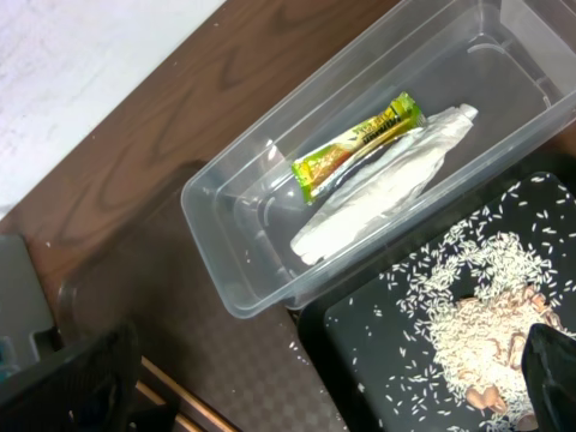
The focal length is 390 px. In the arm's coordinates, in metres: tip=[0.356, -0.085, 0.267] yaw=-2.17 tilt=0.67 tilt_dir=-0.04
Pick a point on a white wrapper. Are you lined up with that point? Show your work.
White wrapper: at (384, 186)
Where the gripper would land if lowered straight down: (445, 290)
Offset right in the picture ~ -0.048 m
Offset up in the picture ~ 0.091 m
Picture right, in the arm's axes = (cos(yaw), sin(yaw)) = (cos(-2.17), sin(-2.17)) = (-0.564, -0.826)
Picture up, in the arm's axes = (-sin(yaw), cos(yaw)) = (0.826, -0.564)
Move = offset right * picture right + offset up * picture up = -0.048 * (-0.564, -0.826) + 0.091 * (0.826, -0.564) = (0.102, -0.012) m
Goal = tip + move = (0.356, -0.085) + (0.102, -0.012) = (0.458, -0.097) m
Length of the move = sqrt(0.102**2 + (-0.012)**2) = 0.103 m
Lined up (within 0.02 m)? 0.103 >= 0.02, so no
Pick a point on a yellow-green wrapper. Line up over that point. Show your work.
Yellow-green wrapper: at (354, 144)
Where the gripper would land if lowered straight down: (445, 290)
Offset right in the picture ~ -0.076 m
Offset up in the picture ~ 0.133 m
Picture right, in the arm's axes = (cos(yaw), sin(yaw)) = (cos(-2.17), sin(-2.17)) = (-0.564, -0.826)
Picture up, in the arm's axes = (-sin(yaw), cos(yaw)) = (0.826, -0.564)
Move = offset right * picture right + offset up * picture up = -0.076 * (-0.564, -0.826) + 0.133 * (0.826, -0.564) = (0.153, -0.012) m
Goal = tip + move = (0.356, -0.085) + (0.153, -0.012) = (0.509, -0.097) m
Length of the move = sqrt(0.153**2 + (-0.012)**2) = 0.153 m
Lined up to begin with (within 0.02 m)? 0.153 >= 0.02, so no
